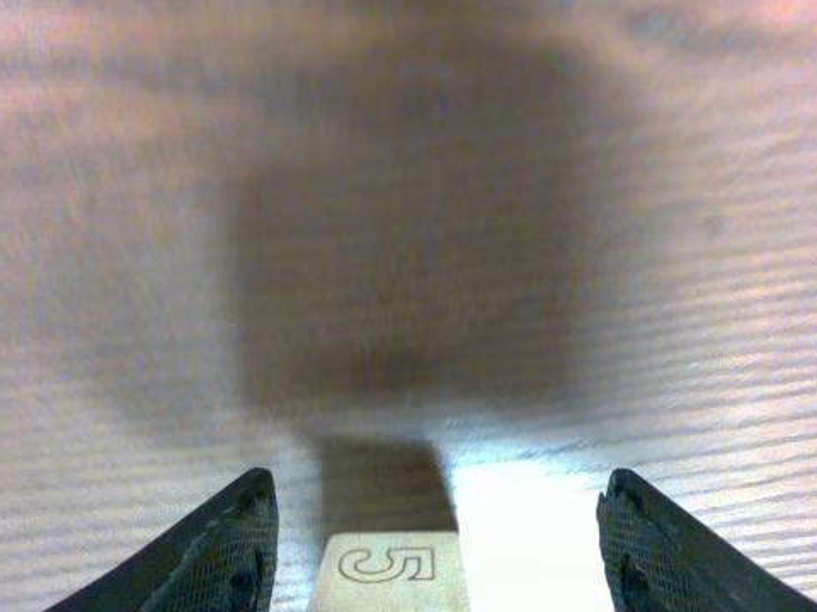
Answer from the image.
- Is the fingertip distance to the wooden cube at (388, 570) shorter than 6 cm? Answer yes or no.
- yes
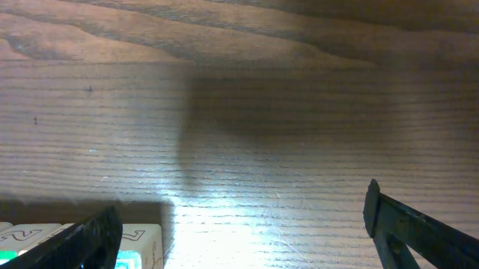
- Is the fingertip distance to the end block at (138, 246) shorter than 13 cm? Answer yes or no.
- yes
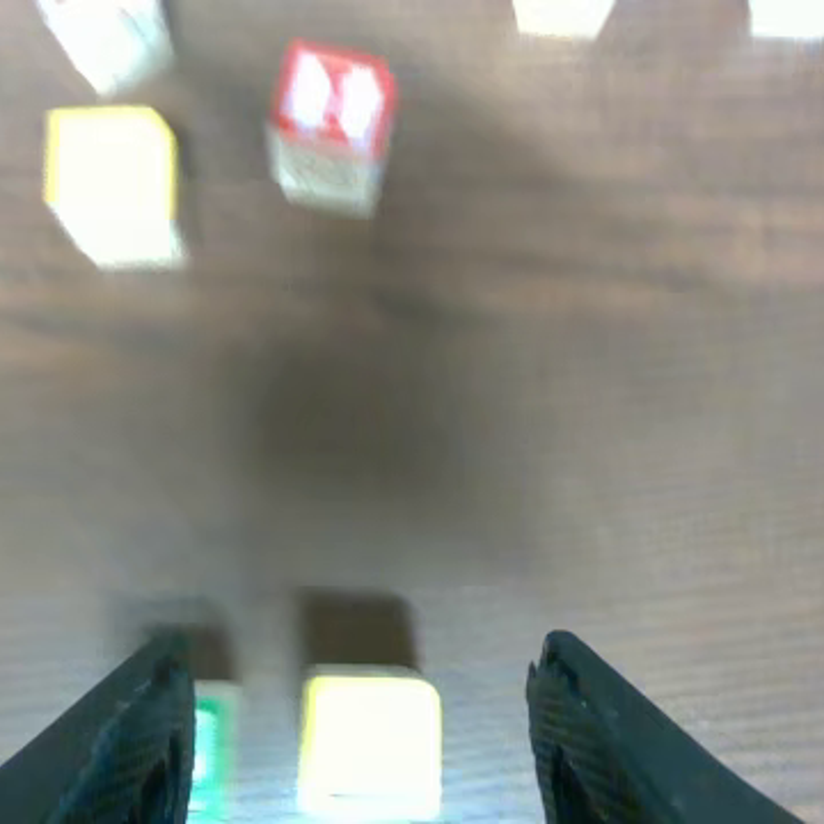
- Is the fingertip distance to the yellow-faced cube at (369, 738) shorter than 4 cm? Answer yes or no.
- no
